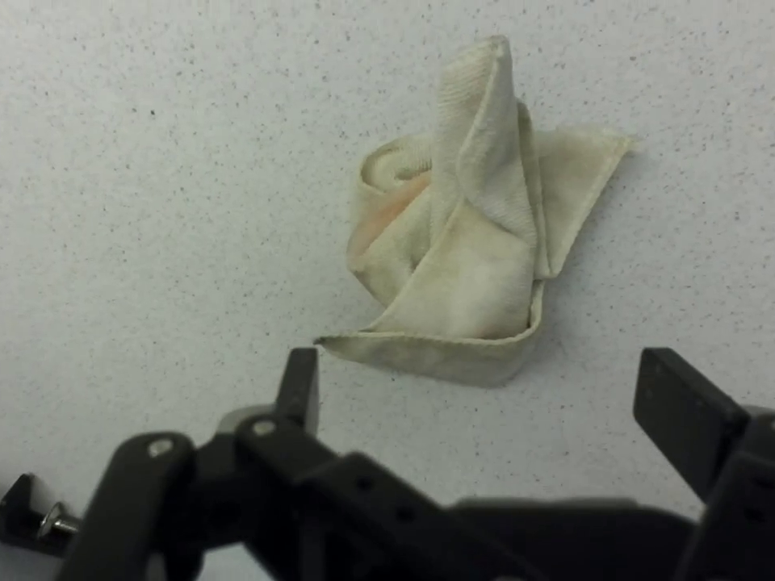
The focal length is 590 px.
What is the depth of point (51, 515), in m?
0.487
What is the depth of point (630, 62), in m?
0.291
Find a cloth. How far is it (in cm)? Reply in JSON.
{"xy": [477, 194], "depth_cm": 27.8}
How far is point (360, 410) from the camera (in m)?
0.394
